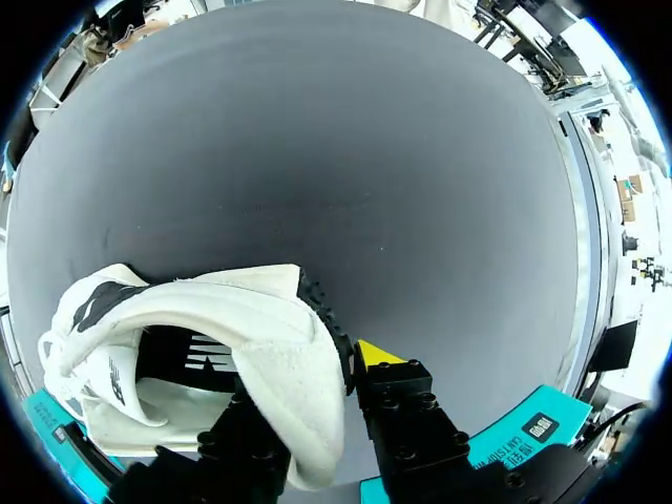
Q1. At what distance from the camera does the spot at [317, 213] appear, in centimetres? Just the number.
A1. 15.3

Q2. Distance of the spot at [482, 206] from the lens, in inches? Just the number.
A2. 7.0

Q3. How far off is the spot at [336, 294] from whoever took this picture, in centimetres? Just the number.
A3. 15.5

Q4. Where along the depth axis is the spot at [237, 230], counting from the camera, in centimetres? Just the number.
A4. 14.4

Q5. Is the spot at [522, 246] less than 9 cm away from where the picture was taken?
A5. No.

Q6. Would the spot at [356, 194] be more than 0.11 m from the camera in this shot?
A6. Yes.

